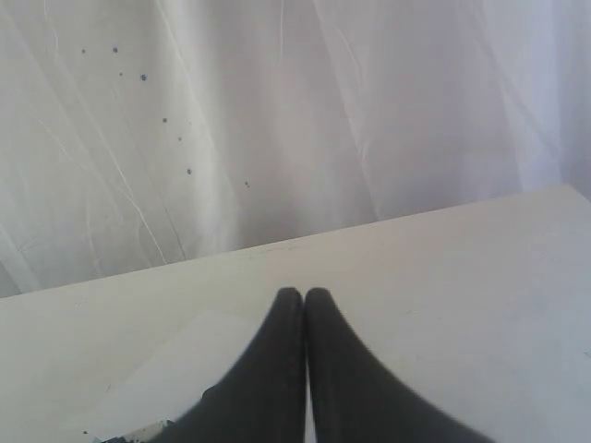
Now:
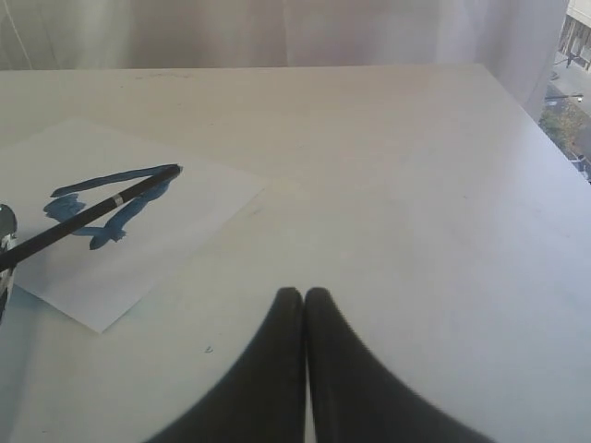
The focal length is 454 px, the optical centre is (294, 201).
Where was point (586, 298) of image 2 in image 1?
out of view
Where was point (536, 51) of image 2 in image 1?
out of view
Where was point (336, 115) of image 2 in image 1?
[433, 272]
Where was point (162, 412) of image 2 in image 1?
out of view
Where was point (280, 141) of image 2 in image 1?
[385, 310]
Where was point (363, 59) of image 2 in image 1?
[447, 201]
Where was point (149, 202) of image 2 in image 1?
hidden
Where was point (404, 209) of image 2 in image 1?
[525, 381]
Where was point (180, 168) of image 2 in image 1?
hidden
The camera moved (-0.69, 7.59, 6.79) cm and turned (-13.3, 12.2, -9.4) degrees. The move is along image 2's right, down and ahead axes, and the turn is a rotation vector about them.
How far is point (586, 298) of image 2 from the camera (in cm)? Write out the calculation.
Match in image 1: out of view, so can't triangulate
Estimated depth ≈ 32.4 cm
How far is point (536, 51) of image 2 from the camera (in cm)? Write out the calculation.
Match in image 1: out of view, so can't triangulate
Estimated depth ≈ 74.8 cm
